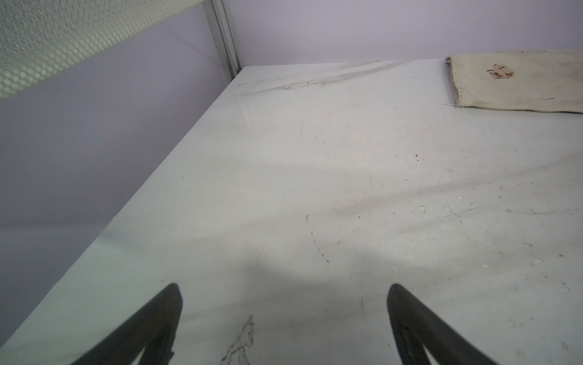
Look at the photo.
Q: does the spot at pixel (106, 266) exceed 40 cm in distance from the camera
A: no
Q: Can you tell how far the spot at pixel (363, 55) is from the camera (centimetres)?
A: 37 cm
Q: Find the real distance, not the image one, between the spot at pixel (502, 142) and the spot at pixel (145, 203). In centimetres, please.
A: 37 cm
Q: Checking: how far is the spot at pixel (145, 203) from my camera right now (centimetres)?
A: 23 cm
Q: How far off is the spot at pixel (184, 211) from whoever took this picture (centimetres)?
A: 21 cm
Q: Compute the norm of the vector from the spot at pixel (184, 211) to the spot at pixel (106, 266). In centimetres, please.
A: 8 cm
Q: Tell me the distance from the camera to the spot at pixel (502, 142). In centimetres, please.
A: 20 cm
